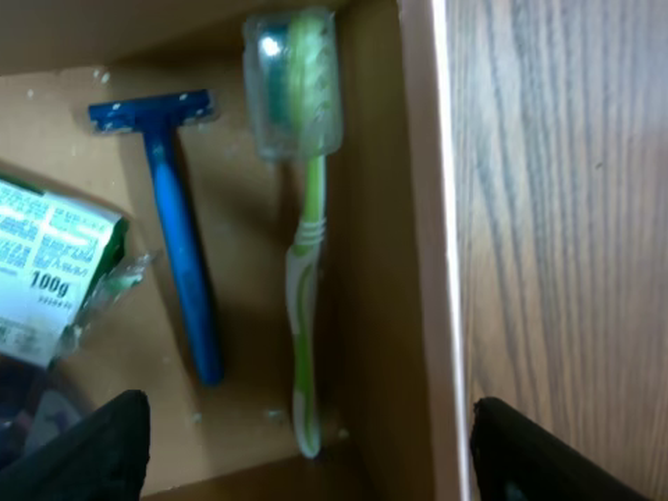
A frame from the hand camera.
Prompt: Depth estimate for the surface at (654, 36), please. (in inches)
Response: 8.2 in

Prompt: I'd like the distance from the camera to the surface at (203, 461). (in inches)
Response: 8.1 in

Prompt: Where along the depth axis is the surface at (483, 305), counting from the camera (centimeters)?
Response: 22.4 cm

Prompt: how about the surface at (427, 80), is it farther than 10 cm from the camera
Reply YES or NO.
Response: NO

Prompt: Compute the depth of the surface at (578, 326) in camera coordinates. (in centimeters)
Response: 24.3 cm

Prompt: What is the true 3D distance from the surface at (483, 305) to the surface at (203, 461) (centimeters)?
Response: 15.2 cm

